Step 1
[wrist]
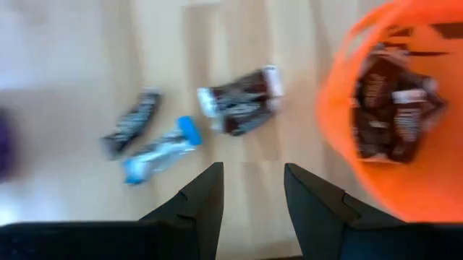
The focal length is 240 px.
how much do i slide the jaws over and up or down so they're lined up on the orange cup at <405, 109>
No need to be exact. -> 13 cm right; 1 cm up
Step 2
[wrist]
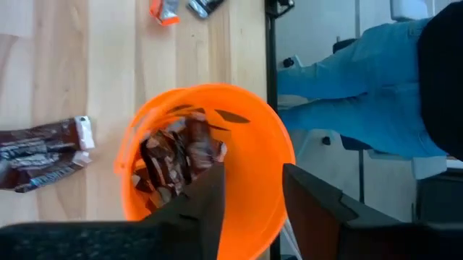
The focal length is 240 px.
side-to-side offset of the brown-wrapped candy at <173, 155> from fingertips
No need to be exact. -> 7 cm left
